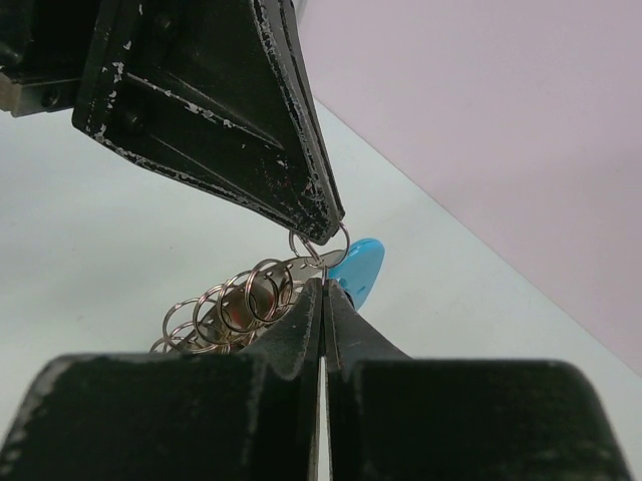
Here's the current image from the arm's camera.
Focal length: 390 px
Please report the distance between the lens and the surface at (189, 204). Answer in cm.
That's 52 cm.
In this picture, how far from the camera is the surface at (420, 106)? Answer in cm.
71 cm from the camera.
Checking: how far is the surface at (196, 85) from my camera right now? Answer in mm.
I'd estimate 125 mm.
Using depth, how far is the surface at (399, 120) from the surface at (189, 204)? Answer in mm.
Roughly 435 mm.
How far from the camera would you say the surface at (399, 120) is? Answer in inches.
It's roughly 29 in from the lens.
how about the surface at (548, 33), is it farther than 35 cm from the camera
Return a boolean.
true
